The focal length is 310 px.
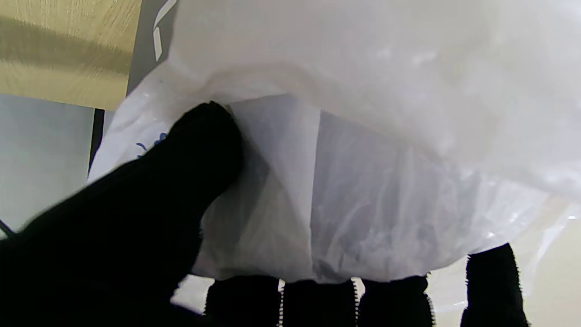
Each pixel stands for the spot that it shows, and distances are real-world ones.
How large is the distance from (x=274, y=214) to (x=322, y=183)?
0.016 m

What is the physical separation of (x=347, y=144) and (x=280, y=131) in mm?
19

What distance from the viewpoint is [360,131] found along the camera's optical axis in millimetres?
86

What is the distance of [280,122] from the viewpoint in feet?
0.282

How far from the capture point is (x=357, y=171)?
86 millimetres

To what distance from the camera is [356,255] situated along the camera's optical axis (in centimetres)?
8.7

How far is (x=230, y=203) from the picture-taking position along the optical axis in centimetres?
9.0

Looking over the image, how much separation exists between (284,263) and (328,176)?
0.028 m

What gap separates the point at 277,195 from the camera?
3.35 inches

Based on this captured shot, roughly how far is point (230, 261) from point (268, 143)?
0.037 m

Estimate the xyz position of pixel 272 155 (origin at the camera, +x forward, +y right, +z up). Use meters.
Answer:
(0.085, -0.005, 0.002)

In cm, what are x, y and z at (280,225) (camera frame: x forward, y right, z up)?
(8.5, -0.3, -1.7)

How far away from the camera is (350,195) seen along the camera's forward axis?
86 millimetres

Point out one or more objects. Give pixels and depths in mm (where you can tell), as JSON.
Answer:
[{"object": "bin wall", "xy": [156, 23]}, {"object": "bag", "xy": [376, 157], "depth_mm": 86}]

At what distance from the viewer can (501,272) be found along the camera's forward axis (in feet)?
0.355
